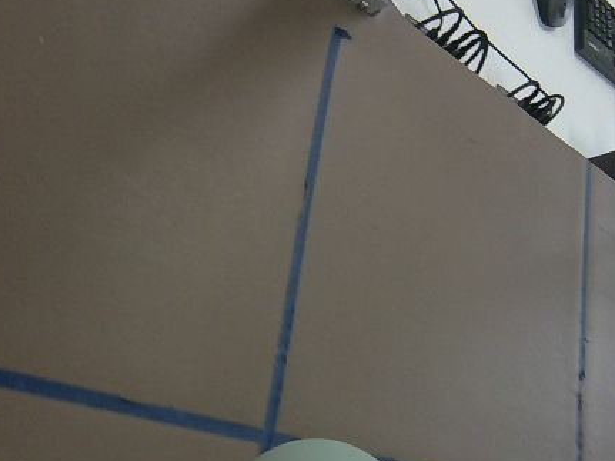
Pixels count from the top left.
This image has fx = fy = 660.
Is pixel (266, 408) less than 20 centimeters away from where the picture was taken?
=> No
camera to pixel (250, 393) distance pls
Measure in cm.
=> 43.4 centimeters
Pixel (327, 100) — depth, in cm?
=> 54.1 centimeters
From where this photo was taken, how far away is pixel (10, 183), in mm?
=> 363 millimeters
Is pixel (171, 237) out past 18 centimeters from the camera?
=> Yes
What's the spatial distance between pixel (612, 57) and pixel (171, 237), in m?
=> 0.965 meters
